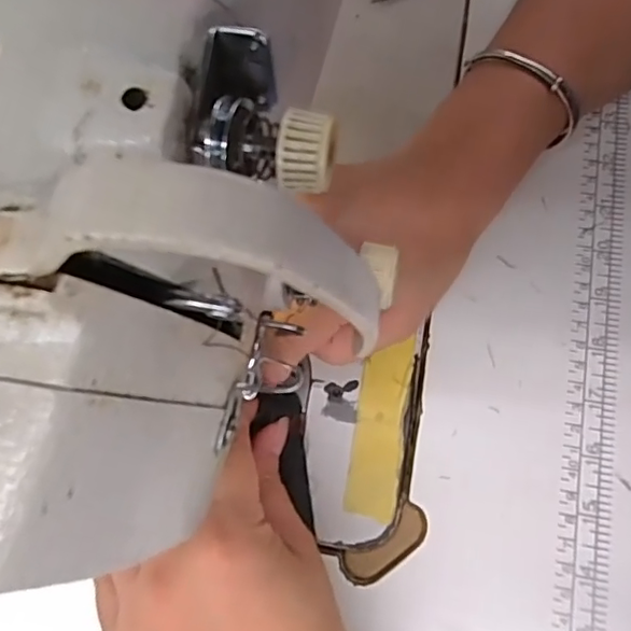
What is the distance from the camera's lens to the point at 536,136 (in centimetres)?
26.6

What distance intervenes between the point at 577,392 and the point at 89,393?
0.252 meters

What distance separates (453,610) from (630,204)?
0.218m

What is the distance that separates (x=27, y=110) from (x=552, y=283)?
264mm

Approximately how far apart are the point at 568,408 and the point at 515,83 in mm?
159

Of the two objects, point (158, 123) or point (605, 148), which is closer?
point (158, 123)

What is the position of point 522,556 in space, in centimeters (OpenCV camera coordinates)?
(9.6, 10.8, 28.5)

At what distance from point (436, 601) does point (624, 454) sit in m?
0.110

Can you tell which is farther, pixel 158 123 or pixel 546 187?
pixel 546 187

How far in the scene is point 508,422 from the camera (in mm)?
294

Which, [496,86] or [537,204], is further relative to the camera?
[537,204]

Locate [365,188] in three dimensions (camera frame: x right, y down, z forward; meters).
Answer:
(0.022, -0.056, 0.255)

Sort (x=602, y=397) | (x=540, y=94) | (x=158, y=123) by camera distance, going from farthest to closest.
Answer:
1. (x=602, y=397)
2. (x=540, y=94)
3. (x=158, y=123)

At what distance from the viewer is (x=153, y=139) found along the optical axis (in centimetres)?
9.9

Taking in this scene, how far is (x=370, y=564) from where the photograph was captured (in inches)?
11.59

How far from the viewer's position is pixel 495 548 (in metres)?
0.288

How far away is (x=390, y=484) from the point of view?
29.8 cm

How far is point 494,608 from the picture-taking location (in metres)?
0.284

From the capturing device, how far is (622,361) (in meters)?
0.290

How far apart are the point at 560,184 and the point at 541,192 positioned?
0.012 metres

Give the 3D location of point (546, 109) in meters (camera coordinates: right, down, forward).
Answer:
(0.109, -0.096, 0.262)

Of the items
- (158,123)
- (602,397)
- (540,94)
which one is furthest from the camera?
(602,397)

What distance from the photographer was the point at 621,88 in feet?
0.939
